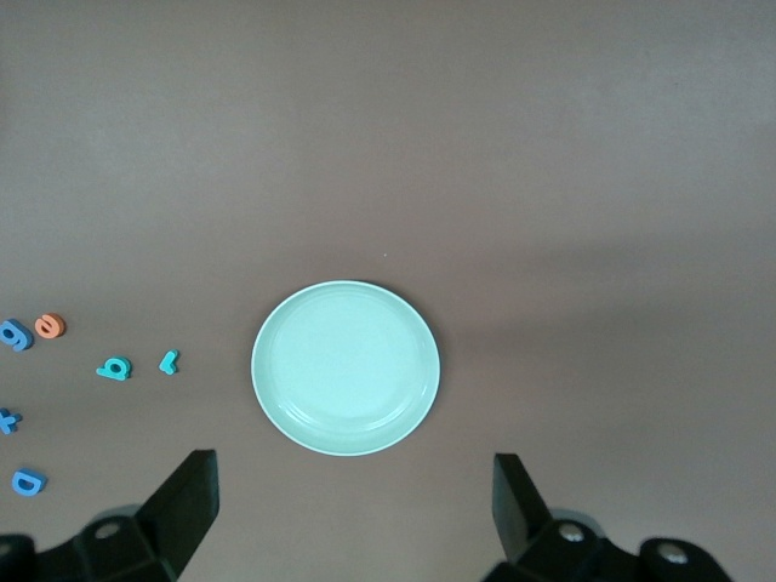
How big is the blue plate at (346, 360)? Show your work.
Physical size ≈ 19.8 cm
Opposite edges: (262, 326), (428, 409)
Apparent size = sqrt((428 - 262)^2 + (409 - 326)^2) = 186 px
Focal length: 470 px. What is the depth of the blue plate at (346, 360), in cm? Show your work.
Distance = focal length * physical size / apparent size = 470 * 19.8 / 186 = 50.0 cm
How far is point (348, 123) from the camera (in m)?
0.463
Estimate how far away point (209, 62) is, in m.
0.450
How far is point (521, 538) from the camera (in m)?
0.117
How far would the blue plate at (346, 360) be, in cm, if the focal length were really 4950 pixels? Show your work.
Distance = focal length * physical size / apparent size = 4950 * 19.8 / 186 = 526.9 cm
